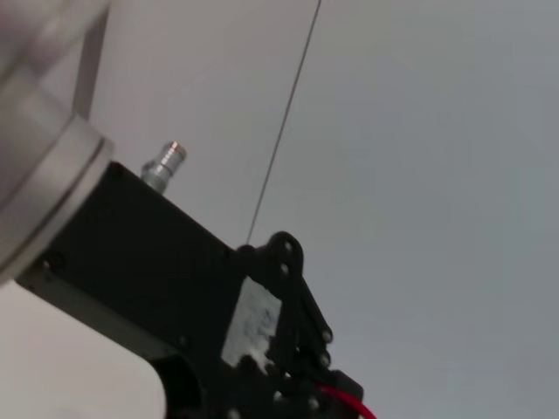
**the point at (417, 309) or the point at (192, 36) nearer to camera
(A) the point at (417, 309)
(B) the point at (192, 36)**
A

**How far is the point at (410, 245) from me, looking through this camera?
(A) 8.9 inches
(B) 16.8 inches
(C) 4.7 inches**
B

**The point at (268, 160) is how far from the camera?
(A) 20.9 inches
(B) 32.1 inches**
A

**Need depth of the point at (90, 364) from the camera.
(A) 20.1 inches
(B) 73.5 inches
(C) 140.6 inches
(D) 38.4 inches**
A

